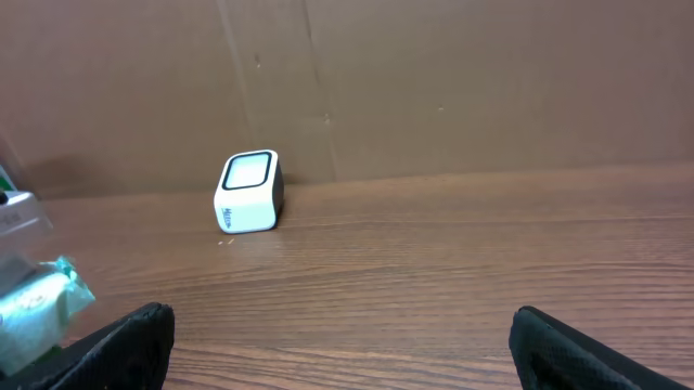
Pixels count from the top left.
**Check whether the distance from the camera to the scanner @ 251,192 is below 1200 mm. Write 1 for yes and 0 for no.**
1

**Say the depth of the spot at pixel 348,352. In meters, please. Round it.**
0.31 m.

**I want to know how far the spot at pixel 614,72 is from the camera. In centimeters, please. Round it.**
49 cm.

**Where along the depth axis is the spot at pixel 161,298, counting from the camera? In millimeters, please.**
419 mm.

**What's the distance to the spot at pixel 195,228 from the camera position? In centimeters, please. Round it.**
57 cm.

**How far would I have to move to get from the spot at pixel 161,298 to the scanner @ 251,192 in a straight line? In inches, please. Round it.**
7 in.

